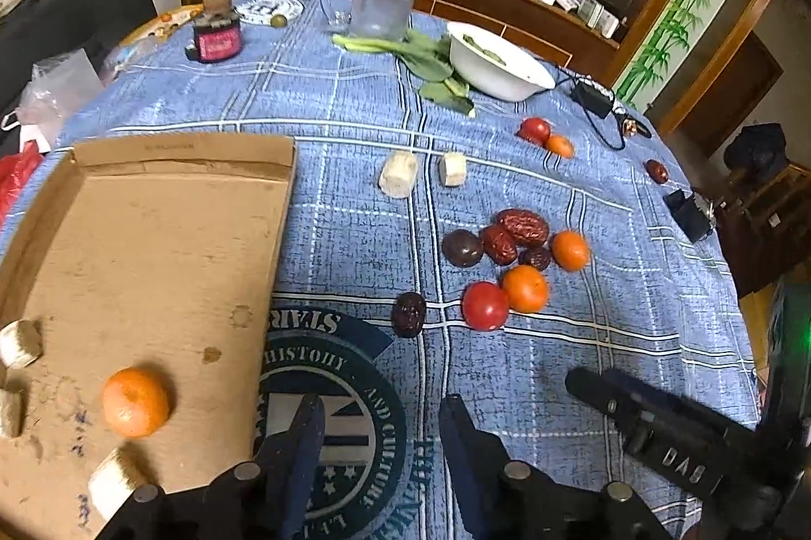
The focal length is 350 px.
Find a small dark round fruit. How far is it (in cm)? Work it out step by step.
Pixel: (461, 245)
Edge pixels: (448, 233), (477, 262)
Size in the image = √((477 − 448)² + (262 − 233)²) = 41 px
Real size ≈ 2.7 cm
Distance from the camera = focal length × real size ÷ size in the image = 350 × 2.7 ÷ 41 = 23.0 cm
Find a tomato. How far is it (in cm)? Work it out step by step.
Pixel: (486, 307)
Edge pixels: (485, 281), (485, 331)
Size in the image = 331 − 281 = 50 px
Real size ≈ 3.0 cm
Distance from the camera = focal length × real size ÷ size in the image = 350 × 3.0 ÷ 50 = 21.0 cm
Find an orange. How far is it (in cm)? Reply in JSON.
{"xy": [134, 397], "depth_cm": 13.3}
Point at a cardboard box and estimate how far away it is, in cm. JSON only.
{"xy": [144, 253], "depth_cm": 19.2}
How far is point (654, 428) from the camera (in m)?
0.104
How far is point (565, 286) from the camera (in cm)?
25.5
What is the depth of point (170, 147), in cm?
20.0
